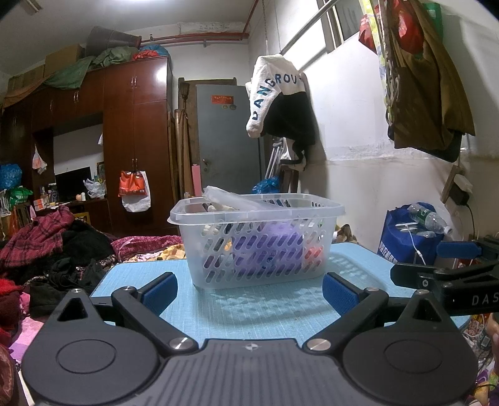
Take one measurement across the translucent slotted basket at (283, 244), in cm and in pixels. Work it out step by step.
Actual size: about 23.9 cm
Edges: (184, 244), (332, 236)
Size in pixels = sqrt((332 - 184)^2 + (244 - 236)^2) = 148 px
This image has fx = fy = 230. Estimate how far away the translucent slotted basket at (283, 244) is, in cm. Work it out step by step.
Distance from the camera = focal length * actual size / size in pixels = 230 * 23.9 / 148 = 37.1 cm
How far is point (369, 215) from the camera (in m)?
1.028
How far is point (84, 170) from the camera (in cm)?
230.6
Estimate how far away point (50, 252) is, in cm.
82.2
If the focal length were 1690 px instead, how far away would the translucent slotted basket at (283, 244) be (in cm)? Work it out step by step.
Distance from the camera = focal length * actual size / size in pixels = 1690 * 23.9 / 148 = 272.9 cm
